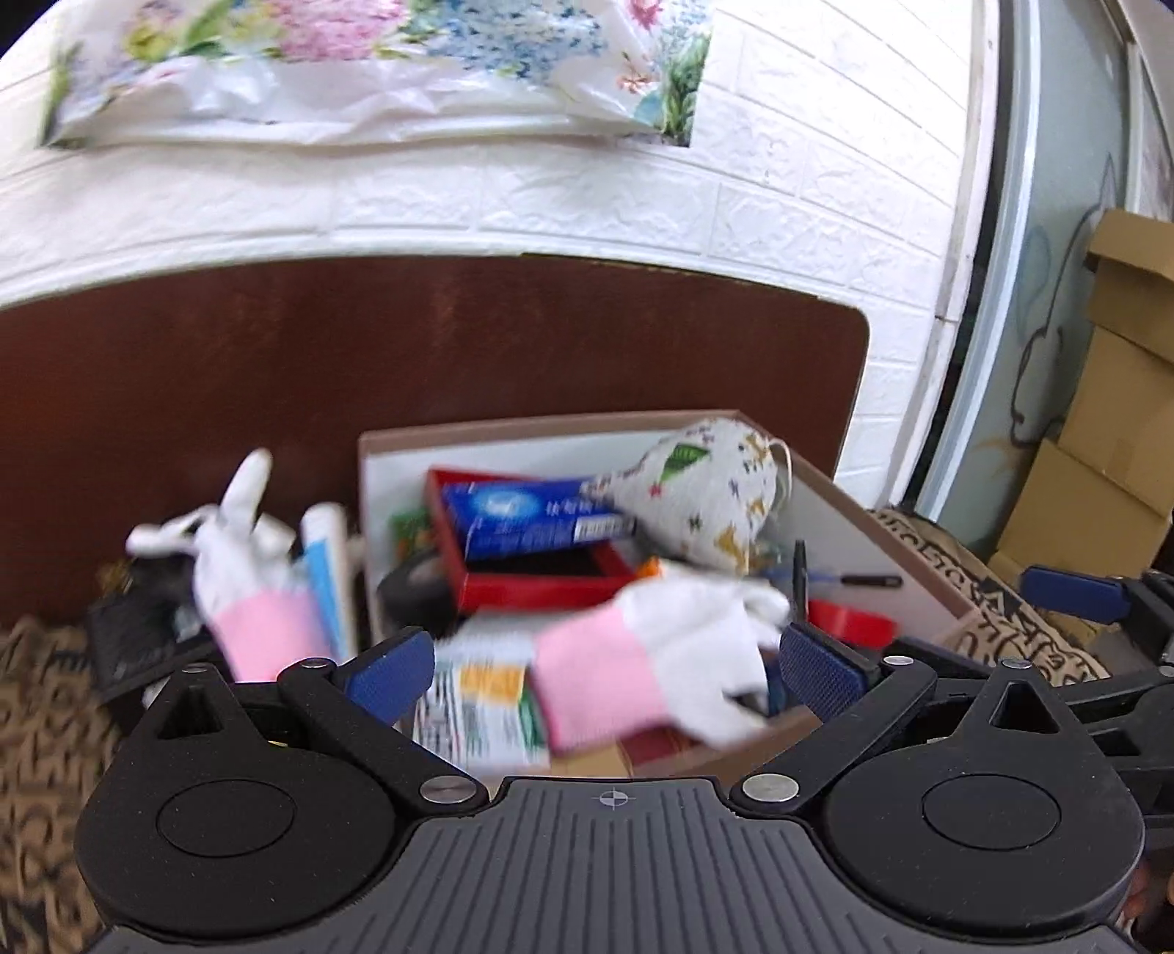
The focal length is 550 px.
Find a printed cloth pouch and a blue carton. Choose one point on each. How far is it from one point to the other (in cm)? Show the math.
Printed cloth pouch: at (705, 492), depth ≈ 31.3 cm
Blue carton: at (527, 521), depth ≈ 30.7 cm
Gap in the image plane ≈ 10.2 cm
Depth gap = 31.3 - 30.7 = 0.6 cm
Straight-line distance = √(gap in the image plane² + depth gap²) = √(10.2² + 0.6²) = 10.2 cm
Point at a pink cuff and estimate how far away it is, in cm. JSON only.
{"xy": [640, 663], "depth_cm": 24.7}
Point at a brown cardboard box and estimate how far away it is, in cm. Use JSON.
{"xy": [558, 425], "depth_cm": 39.2}
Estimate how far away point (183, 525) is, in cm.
26.7
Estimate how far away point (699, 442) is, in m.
0.348
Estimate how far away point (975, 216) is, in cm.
54.0
